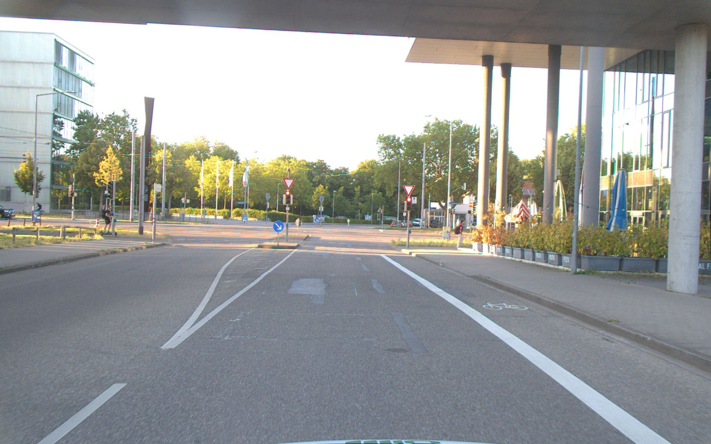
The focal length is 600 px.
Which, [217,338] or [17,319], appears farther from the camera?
[17,319]

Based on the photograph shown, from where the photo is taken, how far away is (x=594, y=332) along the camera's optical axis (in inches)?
328

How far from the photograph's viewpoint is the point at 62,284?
13.9 m

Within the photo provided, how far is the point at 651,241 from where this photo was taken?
59.5 feet

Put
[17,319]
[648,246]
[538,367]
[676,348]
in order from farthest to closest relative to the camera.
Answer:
1. [648,246]
2. [17,319]
3. [676,348]
4. [538,367]

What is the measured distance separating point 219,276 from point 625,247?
11877mm

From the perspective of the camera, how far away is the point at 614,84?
35253 millimetres

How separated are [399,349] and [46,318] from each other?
5.67 m

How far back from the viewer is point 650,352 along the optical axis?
7.07 m

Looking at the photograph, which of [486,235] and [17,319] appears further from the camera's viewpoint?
[486,235]

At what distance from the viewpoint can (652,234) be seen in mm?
17986

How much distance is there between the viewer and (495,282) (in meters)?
14.9

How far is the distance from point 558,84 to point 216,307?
25169 millimetres

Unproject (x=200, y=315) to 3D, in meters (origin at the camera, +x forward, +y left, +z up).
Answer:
(9.37, 2.53, -1.45)

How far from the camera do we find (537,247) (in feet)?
71.3

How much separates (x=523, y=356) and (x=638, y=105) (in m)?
29.7

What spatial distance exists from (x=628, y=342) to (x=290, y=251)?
72.5 ft

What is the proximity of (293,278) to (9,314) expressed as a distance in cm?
751

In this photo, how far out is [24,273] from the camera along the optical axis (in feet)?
54.6

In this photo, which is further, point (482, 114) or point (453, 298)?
point (482, 114)

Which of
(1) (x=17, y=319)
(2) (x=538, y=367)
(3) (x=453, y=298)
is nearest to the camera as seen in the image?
(2) (x=538, y=367)

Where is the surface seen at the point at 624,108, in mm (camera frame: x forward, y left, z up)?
(33965, -14955, 5946)

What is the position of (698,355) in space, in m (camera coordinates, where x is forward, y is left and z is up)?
(6.53, -3.68, -1.42)
